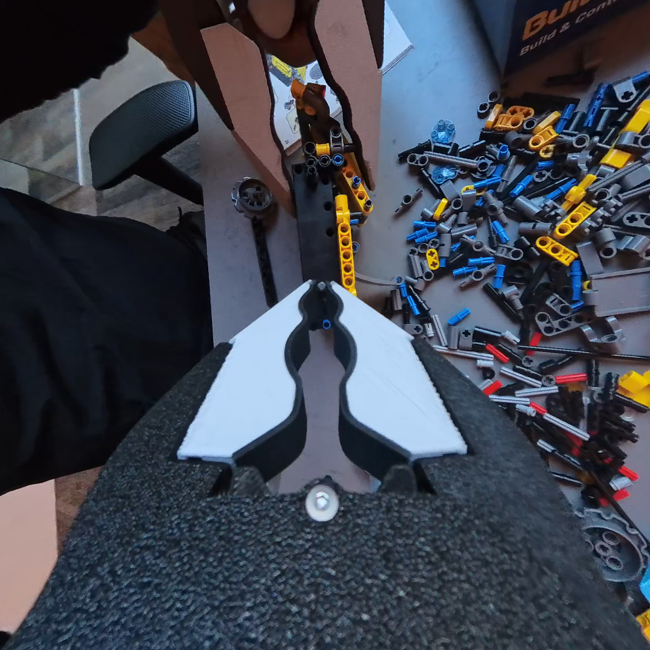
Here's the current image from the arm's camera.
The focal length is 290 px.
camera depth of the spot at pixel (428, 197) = 8.5 inches.
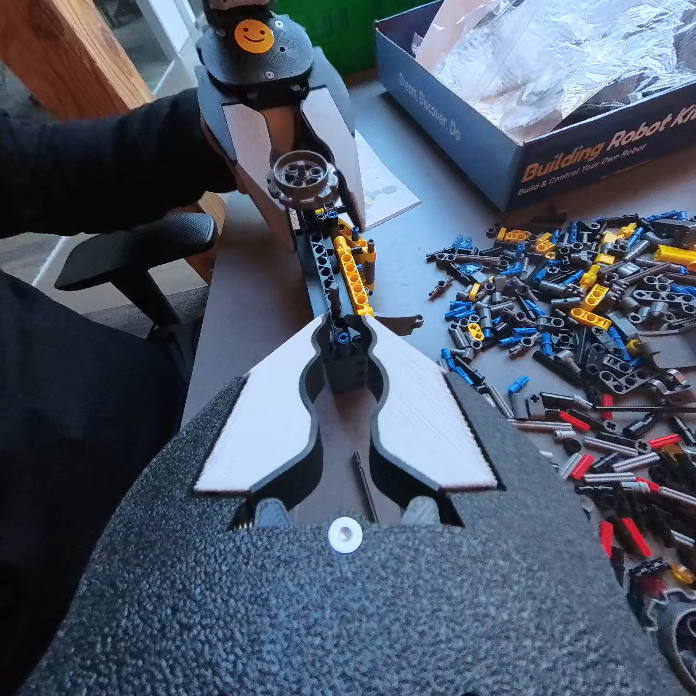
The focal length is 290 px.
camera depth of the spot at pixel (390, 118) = 14.9 inches.
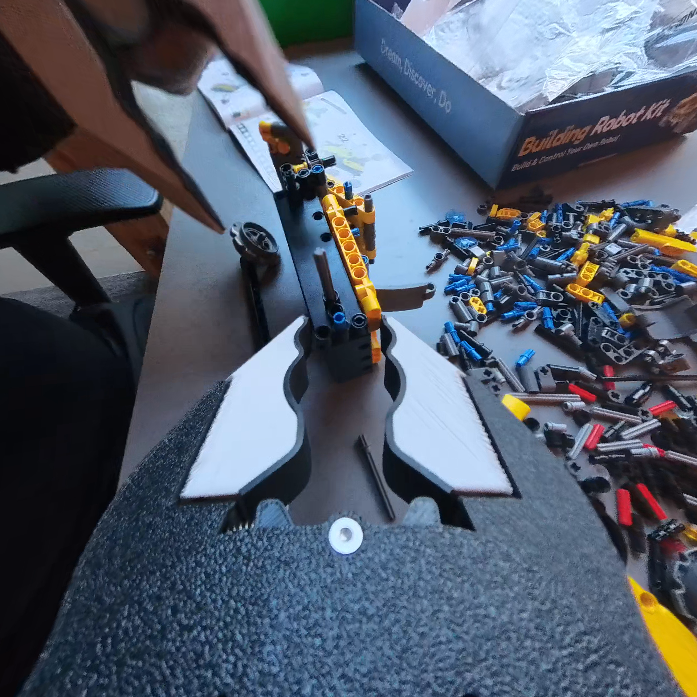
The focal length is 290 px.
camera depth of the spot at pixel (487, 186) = 10.4 inches.
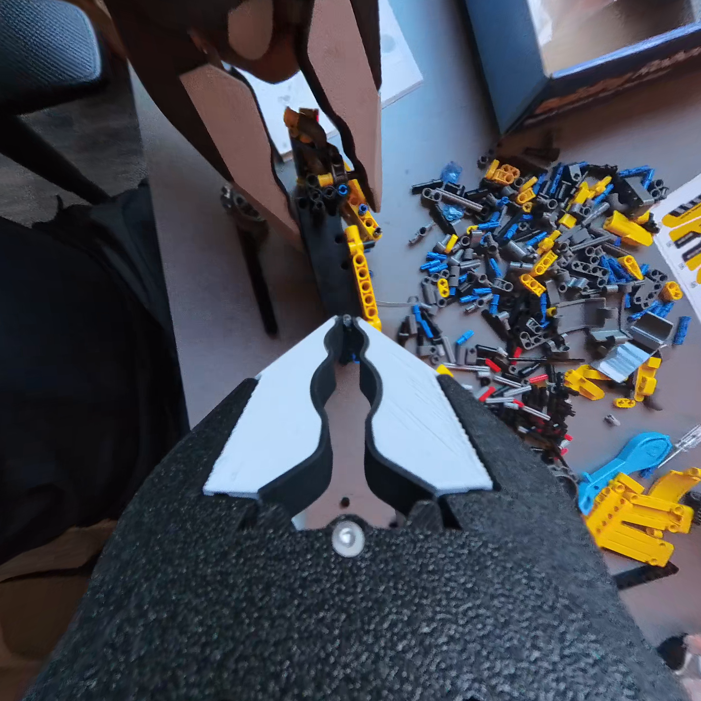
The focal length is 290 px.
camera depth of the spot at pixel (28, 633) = 12.8 inches.
